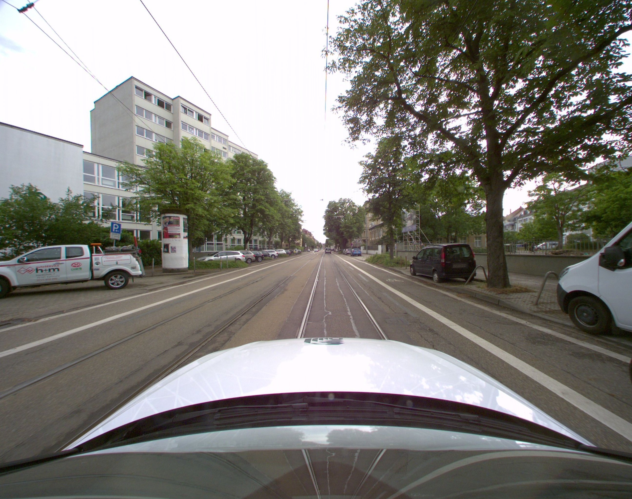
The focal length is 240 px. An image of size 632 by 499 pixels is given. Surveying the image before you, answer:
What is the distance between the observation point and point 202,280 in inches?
506

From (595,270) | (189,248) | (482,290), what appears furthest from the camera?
(189,248)

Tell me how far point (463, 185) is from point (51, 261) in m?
16.6

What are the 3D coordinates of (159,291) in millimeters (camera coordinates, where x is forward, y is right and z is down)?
(9522, -6481, 1722)

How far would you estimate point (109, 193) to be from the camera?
26.5 m

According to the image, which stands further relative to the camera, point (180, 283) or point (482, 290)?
point (180, 283)

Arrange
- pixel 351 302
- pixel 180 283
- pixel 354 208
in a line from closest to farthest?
pixel 351 302 → pixel 180 283 → pixel 354 208

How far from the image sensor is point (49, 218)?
12420 millimetres

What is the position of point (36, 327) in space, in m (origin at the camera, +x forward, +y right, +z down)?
(5.05, -6.07, 1.68)

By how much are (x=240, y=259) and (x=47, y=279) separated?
15457mm

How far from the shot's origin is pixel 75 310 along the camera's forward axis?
22.0 feet

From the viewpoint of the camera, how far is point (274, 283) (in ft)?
35.8

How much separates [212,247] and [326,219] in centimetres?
3520

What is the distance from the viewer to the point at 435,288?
30.7ft

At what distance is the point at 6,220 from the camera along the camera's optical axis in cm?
1099

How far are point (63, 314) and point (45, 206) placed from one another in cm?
986

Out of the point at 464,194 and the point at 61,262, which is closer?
the point at 61,262

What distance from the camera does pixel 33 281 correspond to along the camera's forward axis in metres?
8.26

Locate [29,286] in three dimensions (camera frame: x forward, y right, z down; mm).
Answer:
(8253, -10143, 1316)

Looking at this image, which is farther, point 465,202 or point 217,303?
point 465,202

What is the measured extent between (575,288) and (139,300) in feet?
37.4

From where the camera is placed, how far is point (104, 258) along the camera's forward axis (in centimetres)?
956

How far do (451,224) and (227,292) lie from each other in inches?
1687
